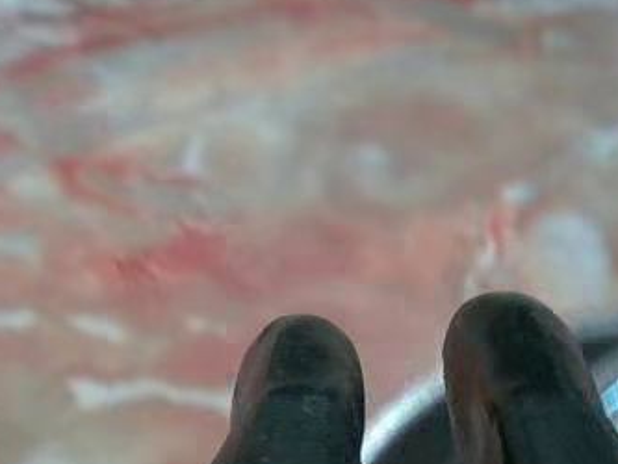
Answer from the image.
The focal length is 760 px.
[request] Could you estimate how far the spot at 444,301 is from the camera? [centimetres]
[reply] It's about 23.4 centimetres away.
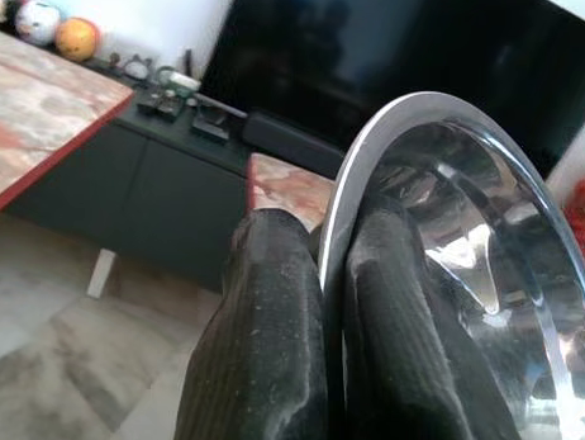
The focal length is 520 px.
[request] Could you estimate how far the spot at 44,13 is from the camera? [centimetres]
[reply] It's about 125.3 centimetres away.
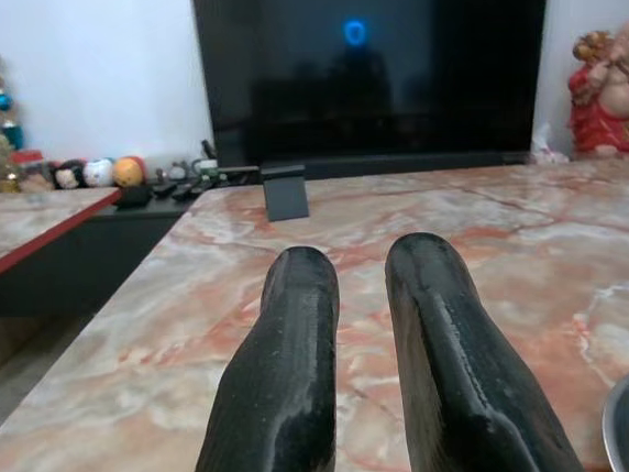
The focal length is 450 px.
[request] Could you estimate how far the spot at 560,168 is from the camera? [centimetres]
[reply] It's about 81.8 centimetres away.
